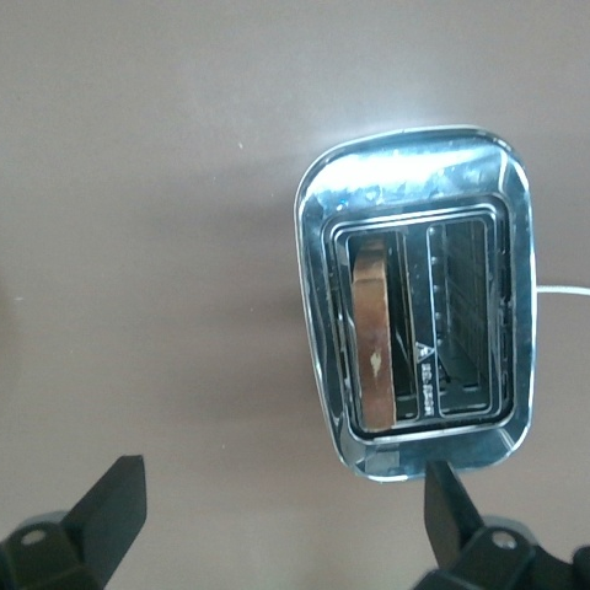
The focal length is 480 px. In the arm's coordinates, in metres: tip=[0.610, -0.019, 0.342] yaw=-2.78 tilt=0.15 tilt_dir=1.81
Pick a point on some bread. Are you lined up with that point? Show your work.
Bread: at (371, 331)
Where the gripper would land: (307, 318)
Gap right in the image ≈ 0.040 m
Gap up in the image ≈ 0.009 m (measured parallel to the ground, though from here the point appears below the landing spot)
Image right, in the arm's axes = (cos(yaw), sin(yaw)) = (cos(-2.78), sin(-2.78)) = (-0.935, -0.354)
Image up, in the arm's axes = (-sin(yaw), cos(yaw)) = (0.354, -0.935)
Move = gap right * image right + gap up * image up = 0.040 * (-0.935, -0.354) + 0.009 * (0.354, -0.935) = (-0.034, -0.023) m
Goal = tip + move = (0.610, -0.019) + (-0.034, -0.023) = (0.576, -0.042) m
Length of the move = sqrt((-0.034)^2 + (-0.023)^2) = 0.041 m
Lined up (within 0.02 m)? 0.041 >= 0.02, so no
